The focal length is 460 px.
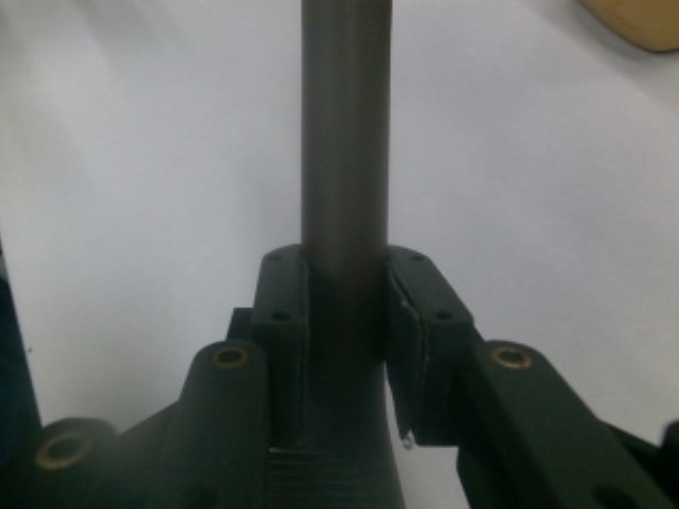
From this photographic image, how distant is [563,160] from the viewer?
0.207 meters

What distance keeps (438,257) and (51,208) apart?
7.55 inches

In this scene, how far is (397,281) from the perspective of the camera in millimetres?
86

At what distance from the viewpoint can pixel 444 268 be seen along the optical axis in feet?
0.637

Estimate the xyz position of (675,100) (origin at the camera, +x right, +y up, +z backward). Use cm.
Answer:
(14.6, 6.7, -21.3)

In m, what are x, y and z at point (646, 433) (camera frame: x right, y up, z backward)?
(0.104, -0.061, -0.165)

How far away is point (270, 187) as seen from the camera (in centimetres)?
21.6

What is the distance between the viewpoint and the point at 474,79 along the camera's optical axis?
0.228m

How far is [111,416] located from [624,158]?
242mm

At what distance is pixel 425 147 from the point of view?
0.710ft

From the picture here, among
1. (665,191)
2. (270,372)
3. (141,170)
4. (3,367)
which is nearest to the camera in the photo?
(270,372)

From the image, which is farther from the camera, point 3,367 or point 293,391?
point 3,367

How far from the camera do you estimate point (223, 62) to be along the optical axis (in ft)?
0.817

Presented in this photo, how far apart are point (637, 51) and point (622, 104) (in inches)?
1.24

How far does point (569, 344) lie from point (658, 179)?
3.21 inches

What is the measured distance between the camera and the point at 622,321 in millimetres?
180

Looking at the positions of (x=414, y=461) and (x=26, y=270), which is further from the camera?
(x=26, y=270)
